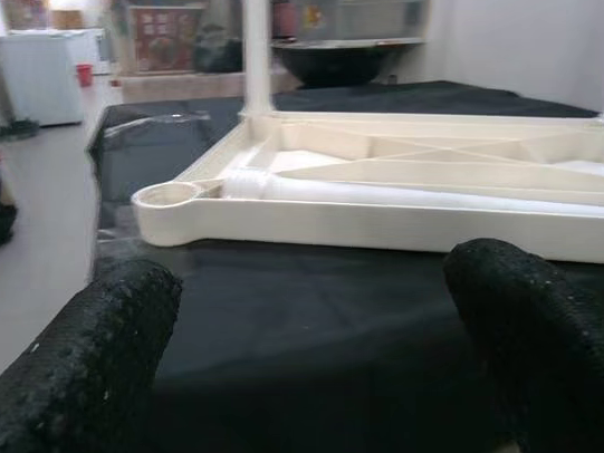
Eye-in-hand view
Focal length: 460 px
<question>Report the depth value at the spot at pixel [577, 152].</question>
<answer>about 52.1 cm</answer>
<question>From the camera's viewpoint, is the spot at pixel [508, 333] closer in than the spot at pixel [258, 9]? Yes or no?</question>
<answer>yes</answer>
<question>Which of these is closer to the viewer: the spot at pixel [344, 276] or the spot at pixel [506, 413]?</question>
<answer>the spot at pixel [506, 413]</answer>
<question>Tell me the distance from the camera to the spot at pixel [274, 413].</question>
<answer>about 21.5 cm</answer>
